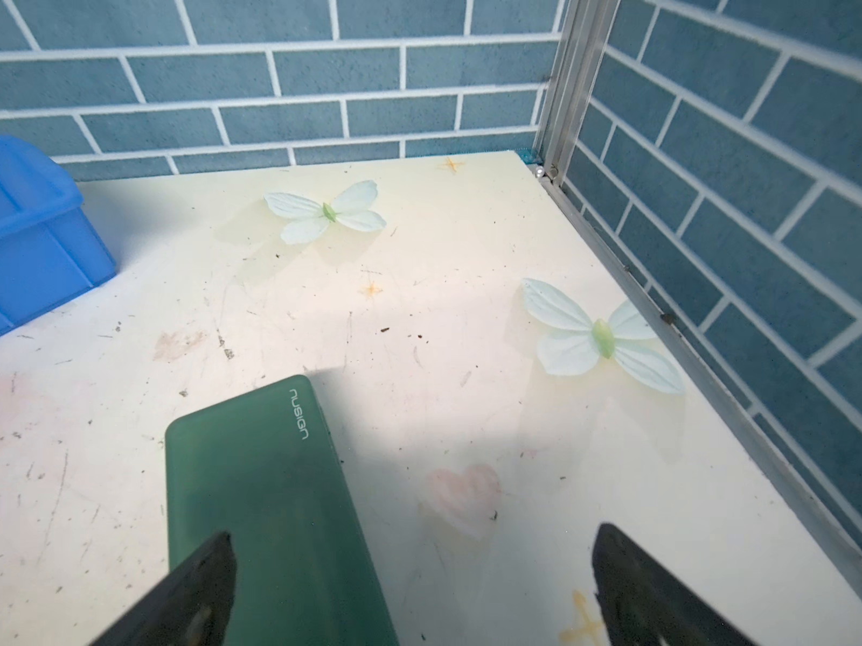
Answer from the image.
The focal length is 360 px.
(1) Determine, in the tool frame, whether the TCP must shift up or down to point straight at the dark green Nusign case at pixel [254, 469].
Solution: Shift down.
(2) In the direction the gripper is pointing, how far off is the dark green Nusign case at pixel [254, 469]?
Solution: I'd say 0.056 meters.
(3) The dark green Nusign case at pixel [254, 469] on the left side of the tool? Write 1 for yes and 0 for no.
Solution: 1
